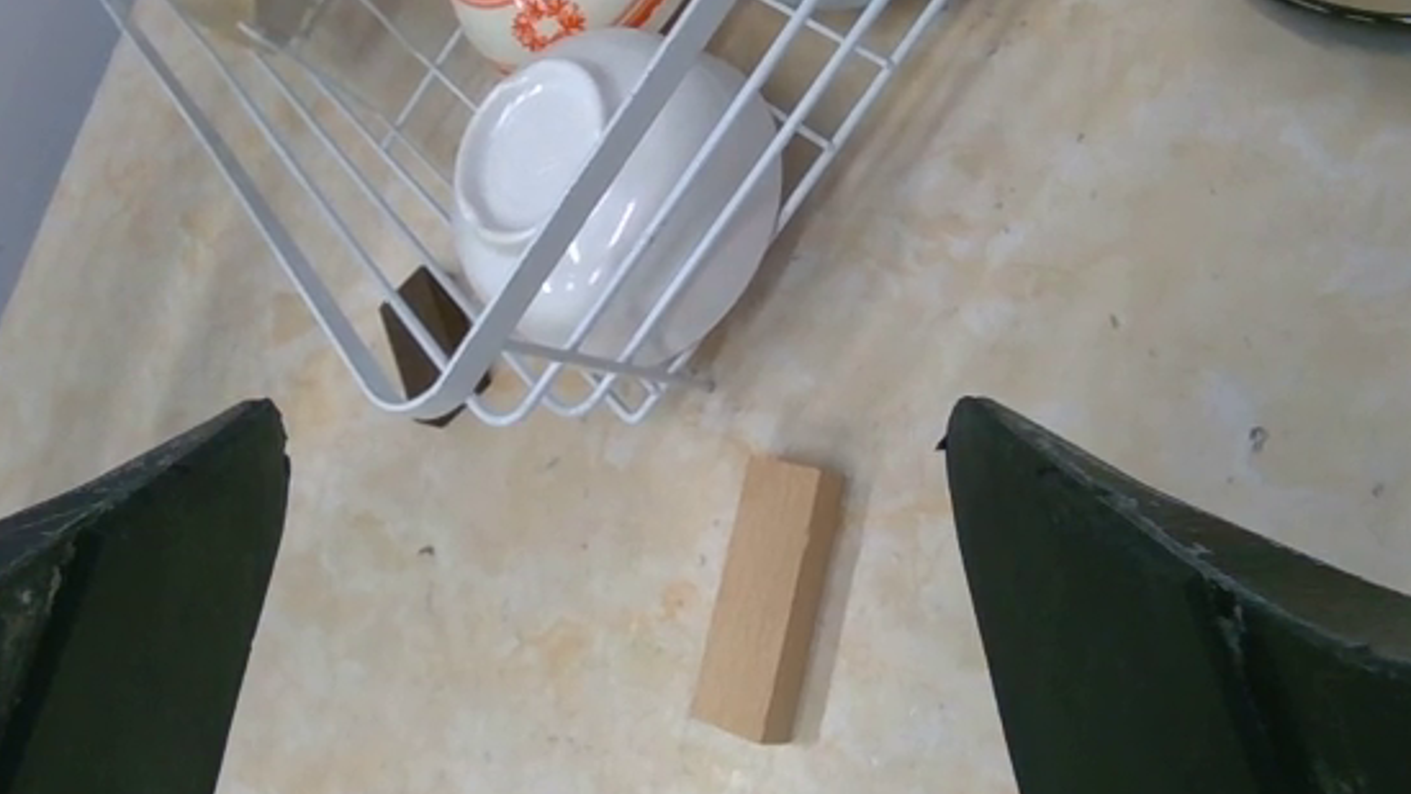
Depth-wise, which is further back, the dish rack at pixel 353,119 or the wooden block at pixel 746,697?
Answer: The dish rack.
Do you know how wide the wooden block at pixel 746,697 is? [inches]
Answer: Roughly 1.1in.
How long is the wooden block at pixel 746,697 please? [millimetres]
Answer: Roughly 74mm.
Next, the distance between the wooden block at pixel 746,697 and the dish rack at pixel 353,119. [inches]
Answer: Roughly 12.7in.
